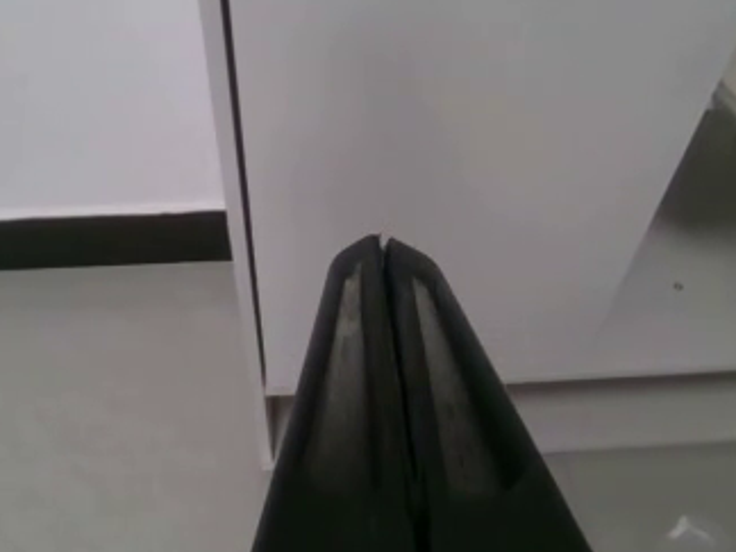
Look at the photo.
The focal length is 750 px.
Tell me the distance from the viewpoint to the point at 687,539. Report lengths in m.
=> The point at 687,539 sits about 0.589 meters away.
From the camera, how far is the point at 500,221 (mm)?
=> About 391 millimeters from the camera.
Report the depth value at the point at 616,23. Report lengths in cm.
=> It's 31.2 centimeters away.
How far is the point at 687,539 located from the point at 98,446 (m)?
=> They're about 0.477 meters apart.
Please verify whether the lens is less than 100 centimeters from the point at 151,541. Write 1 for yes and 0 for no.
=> 1
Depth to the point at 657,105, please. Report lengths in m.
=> The depth is 0.347 meters.
